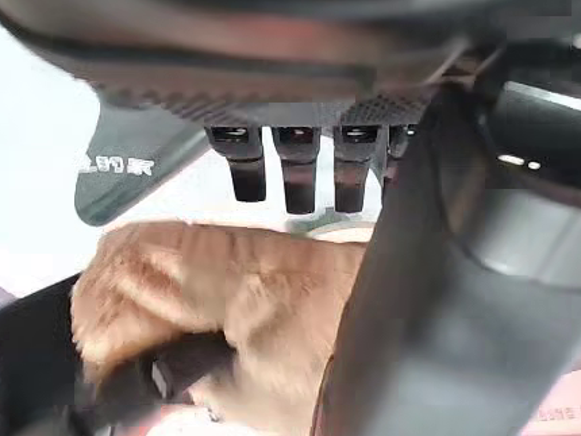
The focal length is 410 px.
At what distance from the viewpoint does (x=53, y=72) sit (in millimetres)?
366

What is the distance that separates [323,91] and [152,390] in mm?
159

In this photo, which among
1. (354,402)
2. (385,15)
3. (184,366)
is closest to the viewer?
(385,15)

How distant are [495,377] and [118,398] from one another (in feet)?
0.535

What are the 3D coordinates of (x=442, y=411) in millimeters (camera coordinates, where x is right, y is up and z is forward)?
(26, -33, 66)

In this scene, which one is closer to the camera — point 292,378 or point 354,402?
point 354,402

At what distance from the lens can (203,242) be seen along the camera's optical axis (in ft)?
0.669

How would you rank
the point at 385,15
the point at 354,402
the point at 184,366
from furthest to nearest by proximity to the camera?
the point at 184,366, the point at 354,402, the point at 385,15

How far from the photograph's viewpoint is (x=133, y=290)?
0.622ft

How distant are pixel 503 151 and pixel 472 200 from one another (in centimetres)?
1.3

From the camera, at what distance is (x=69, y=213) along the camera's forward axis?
1.922 feet

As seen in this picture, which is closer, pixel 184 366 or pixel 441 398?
pixel 441 398

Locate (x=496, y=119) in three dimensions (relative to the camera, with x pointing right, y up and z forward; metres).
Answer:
(0.030, 0.014, 0.057)

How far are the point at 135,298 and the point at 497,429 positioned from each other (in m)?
0.161

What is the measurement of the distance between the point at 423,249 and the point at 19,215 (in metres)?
0.636

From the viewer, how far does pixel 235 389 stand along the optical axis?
200mm

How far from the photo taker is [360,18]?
0.168ft

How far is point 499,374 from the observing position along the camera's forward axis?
59mm

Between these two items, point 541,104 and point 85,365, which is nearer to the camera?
point 541,104

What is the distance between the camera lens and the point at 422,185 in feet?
0.205

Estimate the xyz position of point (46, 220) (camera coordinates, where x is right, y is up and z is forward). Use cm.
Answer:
(-33.0, -0.5, 59.7)

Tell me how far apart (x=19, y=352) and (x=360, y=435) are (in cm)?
21.4

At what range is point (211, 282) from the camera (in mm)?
197
